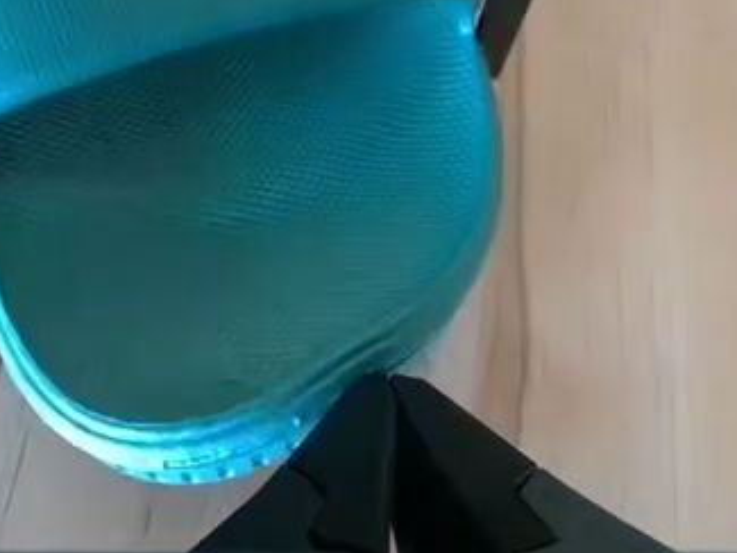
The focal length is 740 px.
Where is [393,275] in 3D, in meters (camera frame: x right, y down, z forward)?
(0.004, 0.000, 0.125)

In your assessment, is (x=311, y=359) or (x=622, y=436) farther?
(x=622, y=436)

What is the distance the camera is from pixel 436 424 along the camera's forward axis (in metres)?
0.085

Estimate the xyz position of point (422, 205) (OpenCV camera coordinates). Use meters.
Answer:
(0.009, -0.012, 0.130)

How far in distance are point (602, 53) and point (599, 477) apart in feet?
0.342

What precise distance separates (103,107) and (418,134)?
2.21 inches

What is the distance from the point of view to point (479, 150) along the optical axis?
0.436 feet

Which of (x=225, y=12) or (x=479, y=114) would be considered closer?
(x=225, y=12)

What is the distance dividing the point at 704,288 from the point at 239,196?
10.5cm

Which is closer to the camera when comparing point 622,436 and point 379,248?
point 379,248

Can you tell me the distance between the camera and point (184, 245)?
124 millimetres

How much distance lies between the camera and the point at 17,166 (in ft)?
0.398

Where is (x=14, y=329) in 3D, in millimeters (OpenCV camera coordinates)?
(-55, 8, 112)

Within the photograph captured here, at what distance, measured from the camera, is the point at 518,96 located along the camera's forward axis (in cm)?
17.8

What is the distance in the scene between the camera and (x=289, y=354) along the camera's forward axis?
4.62 inches

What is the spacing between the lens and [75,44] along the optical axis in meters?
0.104

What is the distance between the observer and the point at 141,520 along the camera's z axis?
0.426 ft

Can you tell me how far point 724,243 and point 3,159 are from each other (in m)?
0.151

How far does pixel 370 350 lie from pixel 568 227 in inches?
2.73

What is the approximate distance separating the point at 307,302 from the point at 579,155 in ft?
0.279

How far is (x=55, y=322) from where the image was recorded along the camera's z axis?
4.50 inches
